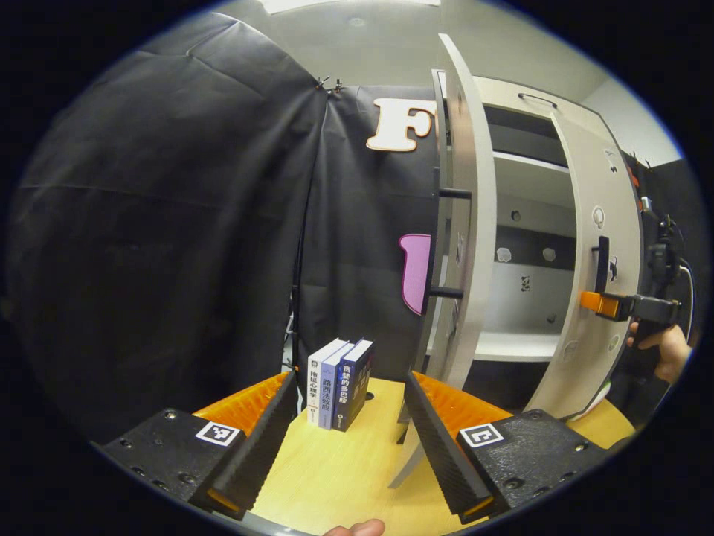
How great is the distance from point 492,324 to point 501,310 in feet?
0.171

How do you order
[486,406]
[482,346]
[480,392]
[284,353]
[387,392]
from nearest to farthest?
[486,406] < [482,346] < [480,392] < [387,392] < [284,353]

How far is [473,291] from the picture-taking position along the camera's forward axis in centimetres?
14.8

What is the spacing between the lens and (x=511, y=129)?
1.369 ft

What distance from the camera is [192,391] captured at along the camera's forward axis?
0.422 m

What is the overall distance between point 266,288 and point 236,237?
0.198 meters

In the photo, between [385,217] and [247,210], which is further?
[385,217]

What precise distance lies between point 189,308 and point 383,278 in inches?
22.59

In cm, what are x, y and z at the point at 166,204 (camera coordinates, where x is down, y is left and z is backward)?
(-14.3, 36.8, -33.7)

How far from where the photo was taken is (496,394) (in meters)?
0.484

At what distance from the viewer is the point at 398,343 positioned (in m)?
0.766

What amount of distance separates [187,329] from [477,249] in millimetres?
568

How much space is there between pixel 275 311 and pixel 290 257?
0.624 ft

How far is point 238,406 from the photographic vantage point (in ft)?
0.289

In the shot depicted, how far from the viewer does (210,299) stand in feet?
1.580

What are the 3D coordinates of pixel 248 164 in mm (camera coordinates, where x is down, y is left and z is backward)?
(-294, 271, -498)

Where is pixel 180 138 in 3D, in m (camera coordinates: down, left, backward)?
(-0.301, 0.357, -0.310)

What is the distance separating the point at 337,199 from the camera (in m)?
0.779

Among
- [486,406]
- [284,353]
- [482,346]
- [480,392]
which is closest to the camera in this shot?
[486,406]

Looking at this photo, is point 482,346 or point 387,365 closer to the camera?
point 482,346

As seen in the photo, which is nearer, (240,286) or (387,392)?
(240,286)

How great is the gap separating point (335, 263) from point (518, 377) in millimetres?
743

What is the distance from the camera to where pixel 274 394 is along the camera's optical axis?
0.108 m
